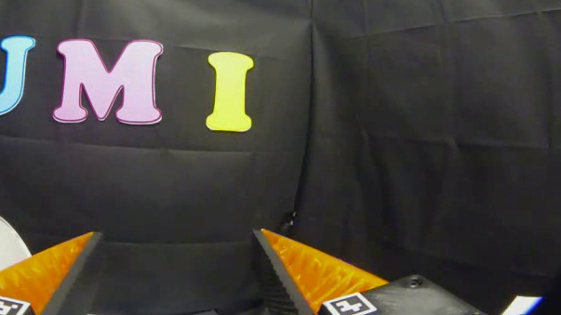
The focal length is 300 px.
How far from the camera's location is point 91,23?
2.443ft

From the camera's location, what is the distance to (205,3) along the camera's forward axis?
0.92 m

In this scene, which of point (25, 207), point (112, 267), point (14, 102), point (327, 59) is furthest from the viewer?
point (327, 59)

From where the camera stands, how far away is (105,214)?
34.89 inches

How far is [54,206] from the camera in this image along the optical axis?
79.8cm

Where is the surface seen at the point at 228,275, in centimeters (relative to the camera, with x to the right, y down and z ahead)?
(-17.5, 57.8, 116.7)

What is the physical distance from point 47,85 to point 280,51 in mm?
858

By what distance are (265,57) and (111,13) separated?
0.59 m

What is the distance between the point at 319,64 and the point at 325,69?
33 mm

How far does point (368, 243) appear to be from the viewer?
103.6 centimetres

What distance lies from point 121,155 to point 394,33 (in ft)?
3.42

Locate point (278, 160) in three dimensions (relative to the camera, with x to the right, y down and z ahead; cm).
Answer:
(-0.6, 1.2, 114.6)

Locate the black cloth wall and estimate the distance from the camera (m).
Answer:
[418,89], 0.878 m

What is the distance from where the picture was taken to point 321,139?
3.855 ft

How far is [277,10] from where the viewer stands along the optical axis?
107.0cm

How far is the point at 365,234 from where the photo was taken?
1.05m

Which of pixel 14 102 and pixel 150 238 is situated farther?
pixel 150 238

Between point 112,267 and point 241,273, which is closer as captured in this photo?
point 112,267
